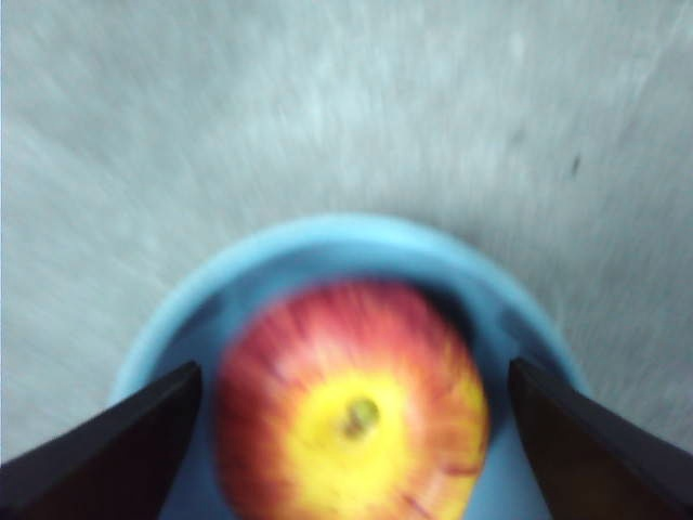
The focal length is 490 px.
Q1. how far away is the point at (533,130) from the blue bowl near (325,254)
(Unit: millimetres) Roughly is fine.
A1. 108mm

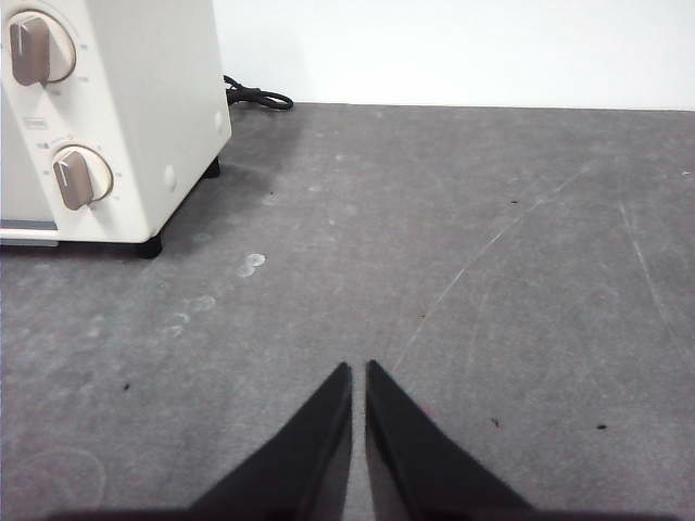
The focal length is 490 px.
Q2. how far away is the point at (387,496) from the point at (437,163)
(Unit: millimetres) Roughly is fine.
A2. 458mm

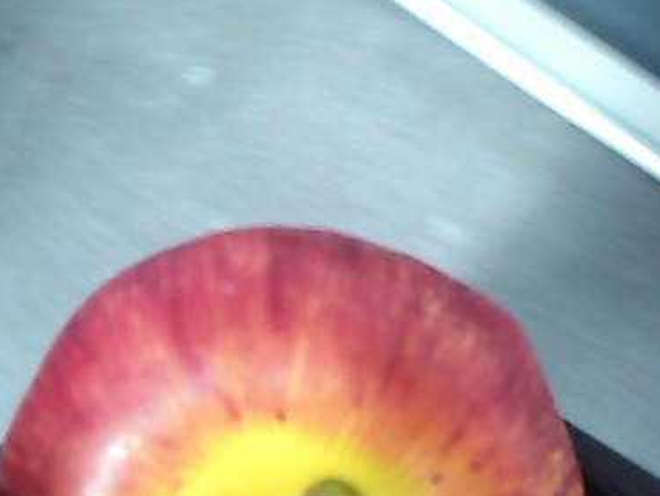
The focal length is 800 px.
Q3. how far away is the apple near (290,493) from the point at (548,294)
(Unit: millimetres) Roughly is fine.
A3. 250mm

